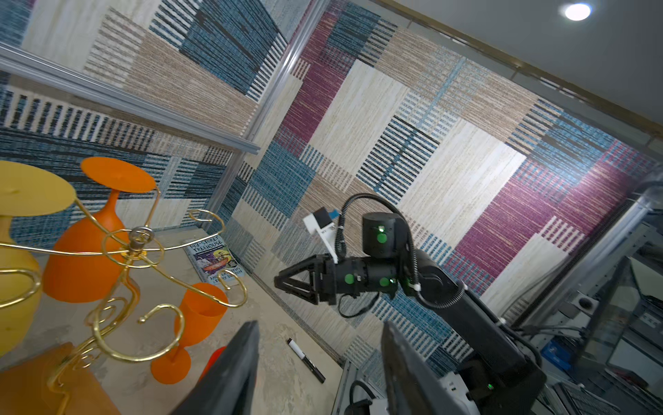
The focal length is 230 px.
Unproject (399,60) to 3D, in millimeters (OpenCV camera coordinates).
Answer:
(241, -407, 714)

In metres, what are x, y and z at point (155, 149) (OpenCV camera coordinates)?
(-0.449, -0.131, 0.632)

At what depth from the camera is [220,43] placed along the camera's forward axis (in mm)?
596

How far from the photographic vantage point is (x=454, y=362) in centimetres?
69.7

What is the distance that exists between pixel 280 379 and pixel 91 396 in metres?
0.371

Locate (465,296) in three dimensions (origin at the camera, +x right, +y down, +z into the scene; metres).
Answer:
(0.242, 0.148, 0.386)

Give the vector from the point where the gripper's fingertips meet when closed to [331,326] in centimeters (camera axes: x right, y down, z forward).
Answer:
(3.8, 35.9, 71.8)

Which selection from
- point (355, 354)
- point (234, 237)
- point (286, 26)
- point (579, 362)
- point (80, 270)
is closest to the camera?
point (80, 270)

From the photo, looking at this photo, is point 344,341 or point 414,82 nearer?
point 414,82

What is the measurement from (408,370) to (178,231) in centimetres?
93.7

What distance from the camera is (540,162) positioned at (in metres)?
0.616

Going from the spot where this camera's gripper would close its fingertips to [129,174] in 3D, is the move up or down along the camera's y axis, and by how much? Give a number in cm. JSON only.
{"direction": "up", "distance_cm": 8.4}

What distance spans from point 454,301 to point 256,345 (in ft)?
1.306

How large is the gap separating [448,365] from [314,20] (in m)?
1.126

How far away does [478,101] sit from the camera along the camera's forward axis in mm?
648

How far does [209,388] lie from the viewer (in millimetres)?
58

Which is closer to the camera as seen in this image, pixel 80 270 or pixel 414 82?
pixel 80 270

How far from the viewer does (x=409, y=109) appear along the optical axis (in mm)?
709

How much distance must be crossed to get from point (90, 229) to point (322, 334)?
733 mm

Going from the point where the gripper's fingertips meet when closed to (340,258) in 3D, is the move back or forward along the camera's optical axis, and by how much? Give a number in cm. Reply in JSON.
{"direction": "forward", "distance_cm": 30.6}

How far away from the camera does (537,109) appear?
0.609m

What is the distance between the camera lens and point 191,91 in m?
0.614

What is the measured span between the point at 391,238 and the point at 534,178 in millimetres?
529

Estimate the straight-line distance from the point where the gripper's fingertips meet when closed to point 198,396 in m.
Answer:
0.050

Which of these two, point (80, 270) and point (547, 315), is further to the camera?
point (547, 315)

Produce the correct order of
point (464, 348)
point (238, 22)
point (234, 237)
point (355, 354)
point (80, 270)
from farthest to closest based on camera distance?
1. point (234, 237)
2. point (355, 354)
3. point (464, 348)
4. point (238, 22)
5. point (80, 270)

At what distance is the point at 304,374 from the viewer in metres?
0.647
